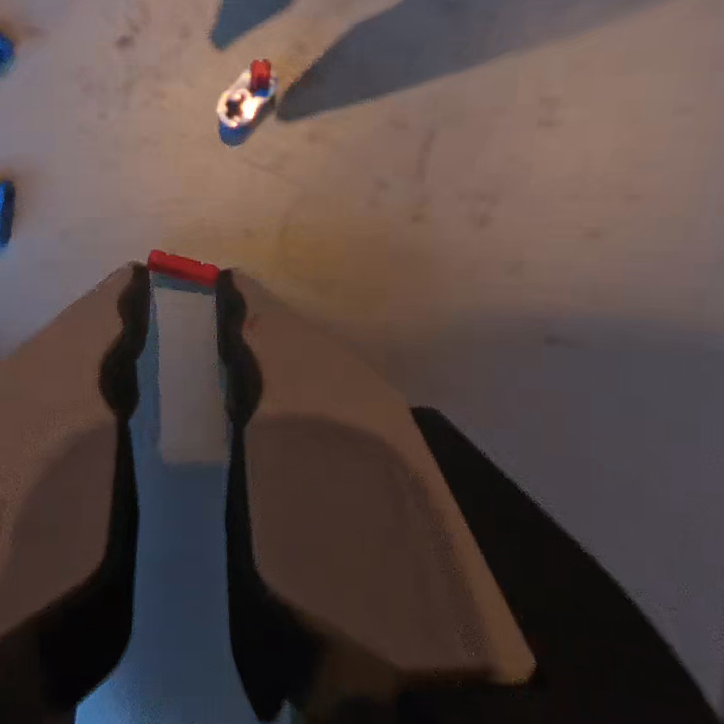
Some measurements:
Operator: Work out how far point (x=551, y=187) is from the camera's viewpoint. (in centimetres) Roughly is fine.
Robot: About 17 centimetres.
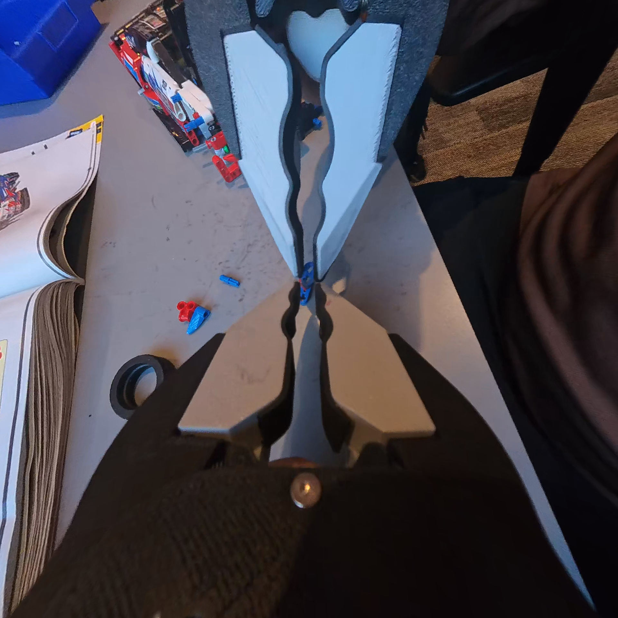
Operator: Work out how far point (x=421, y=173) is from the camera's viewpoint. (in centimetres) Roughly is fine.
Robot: About 101 centimetres.
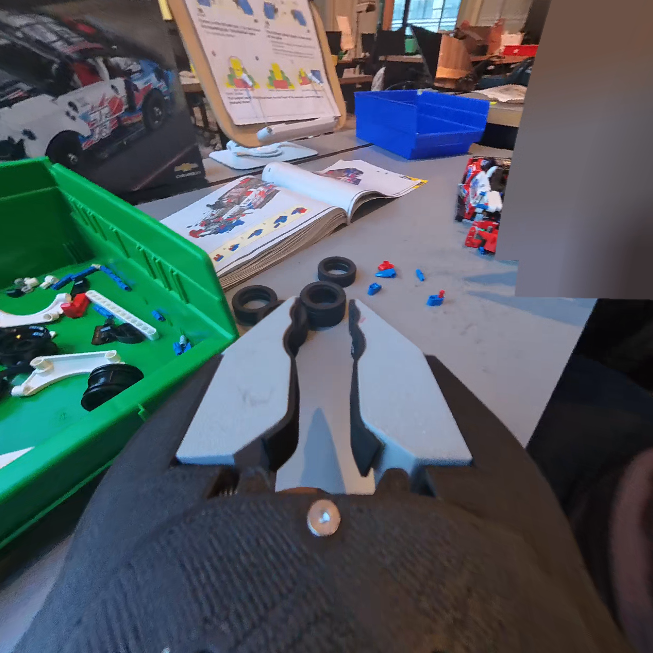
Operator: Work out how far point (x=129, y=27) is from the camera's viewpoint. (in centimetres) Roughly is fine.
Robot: About 38 centimetres.
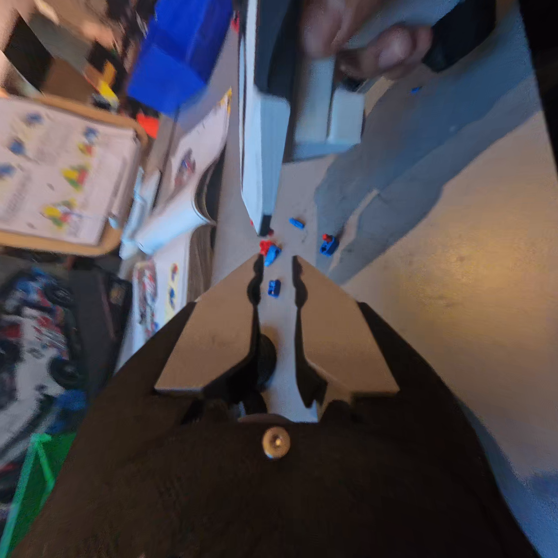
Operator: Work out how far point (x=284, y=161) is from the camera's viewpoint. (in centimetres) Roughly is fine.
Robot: About 12 centimetres.
